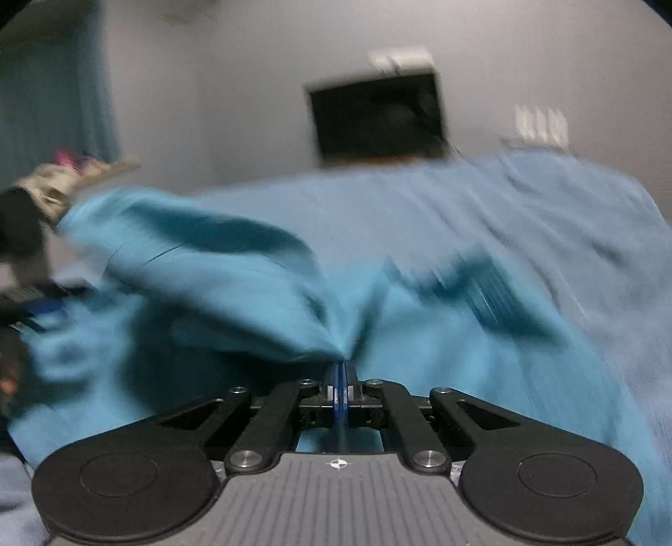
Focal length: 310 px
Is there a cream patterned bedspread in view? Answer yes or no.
no

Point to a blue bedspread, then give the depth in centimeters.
545,218, 41 centimeters

